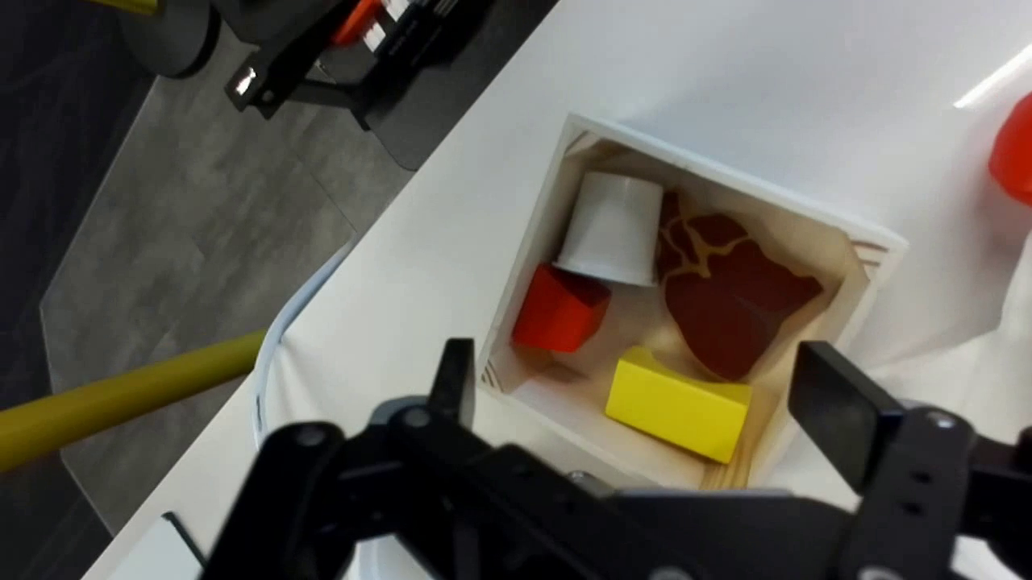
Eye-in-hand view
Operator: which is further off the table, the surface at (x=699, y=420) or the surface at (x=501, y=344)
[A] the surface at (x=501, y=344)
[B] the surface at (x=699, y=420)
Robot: [A] the surface at (x=501, y=344)
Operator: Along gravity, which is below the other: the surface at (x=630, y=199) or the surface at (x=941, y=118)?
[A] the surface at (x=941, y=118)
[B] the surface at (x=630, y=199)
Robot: [A] the surface at (x=941, y=118)
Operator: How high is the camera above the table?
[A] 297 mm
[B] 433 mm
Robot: [A] 297 mm
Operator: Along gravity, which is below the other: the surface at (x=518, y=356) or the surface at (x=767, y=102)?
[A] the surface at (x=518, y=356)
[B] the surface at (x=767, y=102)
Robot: [B] the surface at (x=767, y=102)
